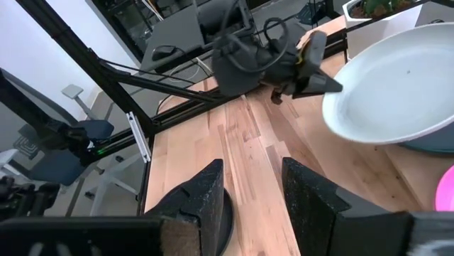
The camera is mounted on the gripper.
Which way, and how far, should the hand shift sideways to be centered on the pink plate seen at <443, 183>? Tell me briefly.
9.2 inches right or so.
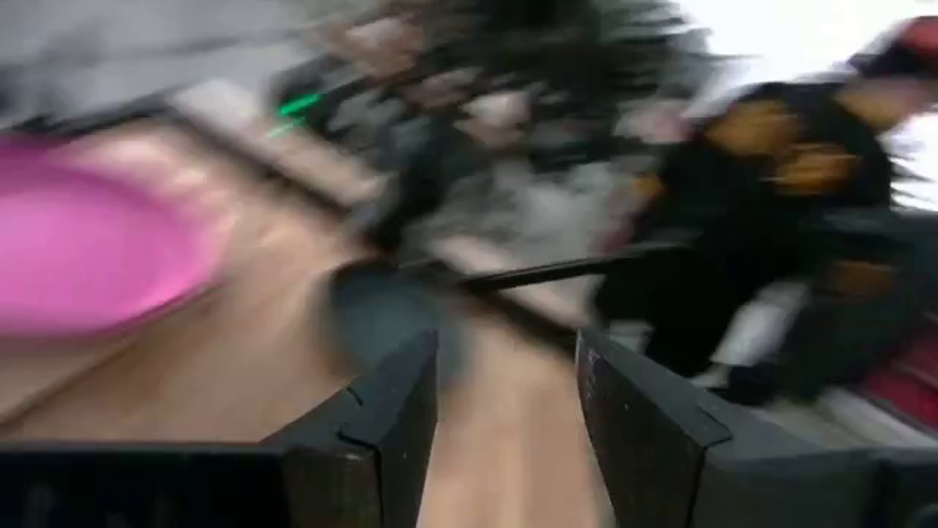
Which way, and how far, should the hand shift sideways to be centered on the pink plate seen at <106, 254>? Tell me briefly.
12.1 inches left or so.
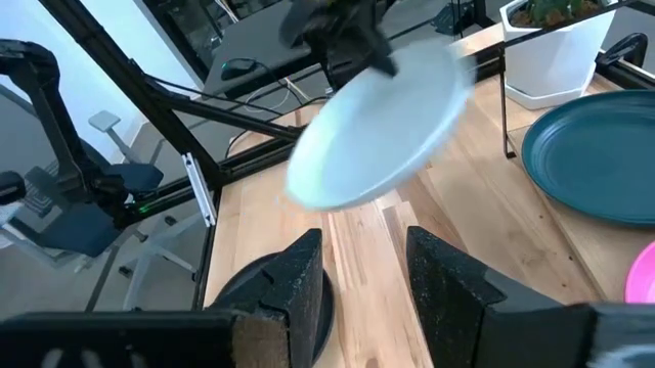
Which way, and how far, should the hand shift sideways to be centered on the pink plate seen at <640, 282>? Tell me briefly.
9.1 inches right or so.
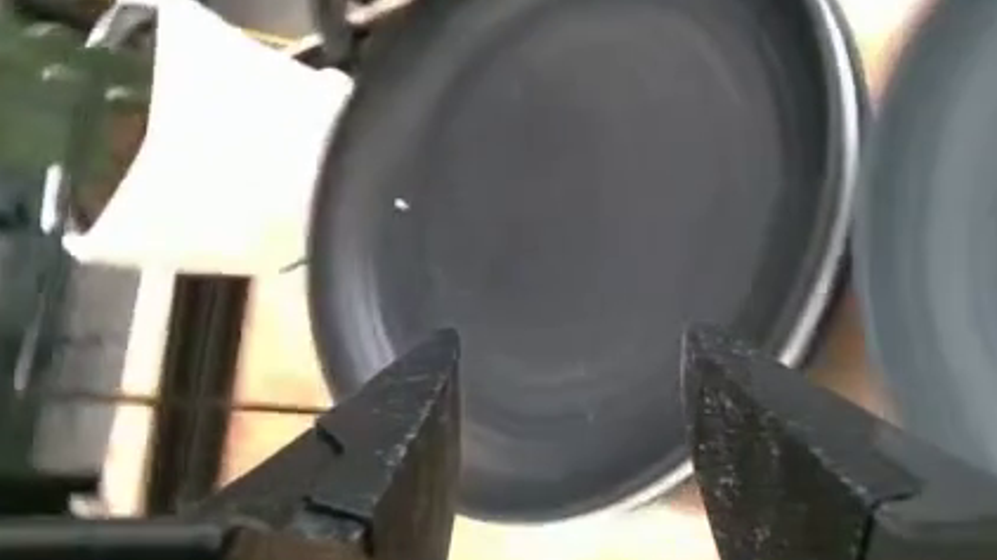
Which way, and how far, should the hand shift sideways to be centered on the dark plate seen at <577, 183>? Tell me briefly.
0.6 inches right or so.
